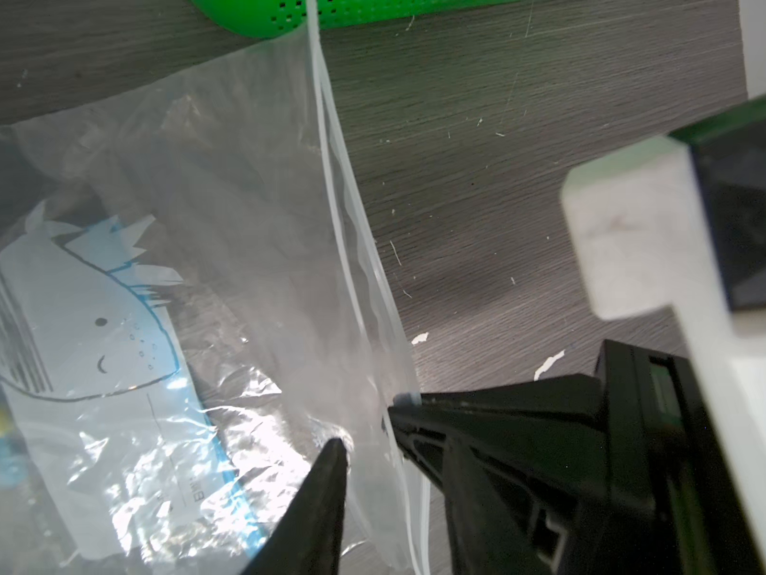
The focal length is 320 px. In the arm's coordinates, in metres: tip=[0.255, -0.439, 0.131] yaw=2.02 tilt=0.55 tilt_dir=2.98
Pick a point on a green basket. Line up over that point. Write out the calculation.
Green basket: at (257, 18)
Where the gripper would land: (331, 359)
Gap right in the picture ~ -0.038 m
Gap up in the picture ~ 0.173 m
Picture right, in the arm's axes = (cos(yaw), sin(yaw)) = (cos(2.02), sin(2.02)) = (-0.434, 0.901)
Picture up, in the arm's axes = (-sin(yaw), cos(yaw)) = (-0.901, -0.434)
Move = gap right * picture right + gap up * picture up = -0.038 * (-0.434, 0.901) + 0.173 * (-0.901, -0.434) = (-0.139, -0.109) m
Target = tip + move = (0.255, -0.439) + (-0.139, -0.109) = (0.116, -0.548) m
Length of the move = sqrt((-0.139)**2 + (-0.109)**2) = 0.177 m
Lined up before the move (within 0.02 m)? 0.177 >= 0.02, so no
